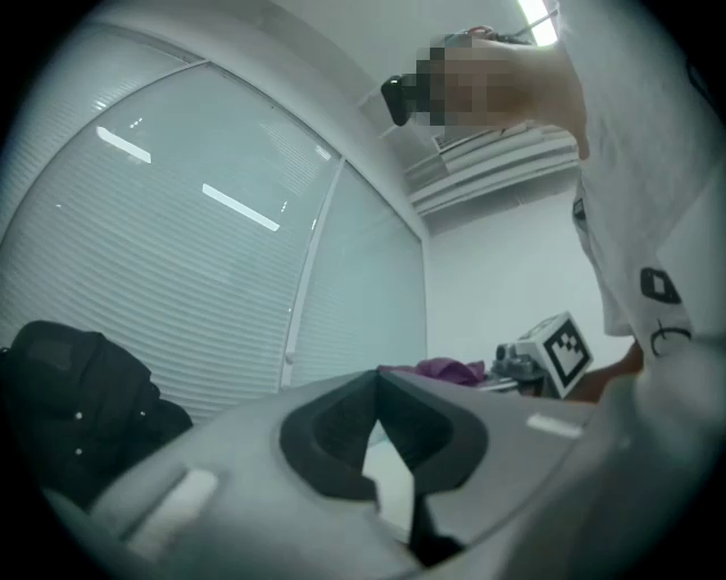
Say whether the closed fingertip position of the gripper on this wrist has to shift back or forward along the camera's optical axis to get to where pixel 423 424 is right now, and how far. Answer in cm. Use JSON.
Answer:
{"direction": "back", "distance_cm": 4.5}

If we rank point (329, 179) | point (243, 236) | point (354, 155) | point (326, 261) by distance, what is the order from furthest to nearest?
point (354, 155)
point (329, 179)
point (326, 261)
point (243, 236)

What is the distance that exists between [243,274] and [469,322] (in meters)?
1.508

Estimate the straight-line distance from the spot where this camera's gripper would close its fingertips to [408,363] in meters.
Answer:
1.115

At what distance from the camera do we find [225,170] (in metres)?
0.452

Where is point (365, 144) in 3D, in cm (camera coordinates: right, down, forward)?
(-2.8, -128.0, 126.0)

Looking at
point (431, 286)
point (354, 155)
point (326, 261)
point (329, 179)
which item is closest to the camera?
point (326, 261)

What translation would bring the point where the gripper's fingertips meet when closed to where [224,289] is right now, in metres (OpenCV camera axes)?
(-0.451, -0.049, 0.322)

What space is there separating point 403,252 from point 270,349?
1.133m

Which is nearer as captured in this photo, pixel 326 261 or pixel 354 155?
pixel 326 261

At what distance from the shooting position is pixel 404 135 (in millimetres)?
1559

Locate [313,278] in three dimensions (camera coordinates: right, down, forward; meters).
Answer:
(-0.230, -0.041, 0.693)

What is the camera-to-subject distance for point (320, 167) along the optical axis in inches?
32.79

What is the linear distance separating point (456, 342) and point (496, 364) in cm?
128.6

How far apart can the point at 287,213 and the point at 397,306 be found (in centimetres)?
83.0

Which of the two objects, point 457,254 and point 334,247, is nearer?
point 334,247

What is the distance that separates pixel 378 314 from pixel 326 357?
1.298ft

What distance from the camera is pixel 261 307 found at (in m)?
0.516

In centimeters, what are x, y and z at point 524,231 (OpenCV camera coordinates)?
(146.8, -53.3, 124.2)

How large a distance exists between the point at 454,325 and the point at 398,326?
59.5 cm

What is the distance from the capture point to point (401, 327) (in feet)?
3.608

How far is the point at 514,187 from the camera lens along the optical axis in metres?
1.435

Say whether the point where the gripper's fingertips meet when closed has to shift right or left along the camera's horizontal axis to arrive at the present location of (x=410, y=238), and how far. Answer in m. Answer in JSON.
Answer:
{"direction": "right", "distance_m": 0.362}

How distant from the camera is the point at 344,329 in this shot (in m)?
0.758

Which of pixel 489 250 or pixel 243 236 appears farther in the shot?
pixel 489 250

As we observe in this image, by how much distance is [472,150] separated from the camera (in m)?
1.161

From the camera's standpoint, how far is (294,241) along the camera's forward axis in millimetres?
653
